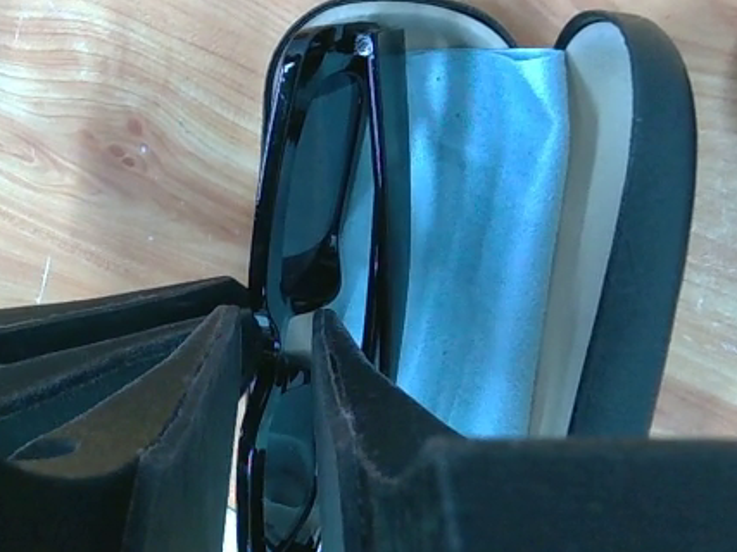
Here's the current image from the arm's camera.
From fingertips to the light blue cloth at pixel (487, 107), what's the distance (inches)? Tell me briefly.
approx 2.6 inches

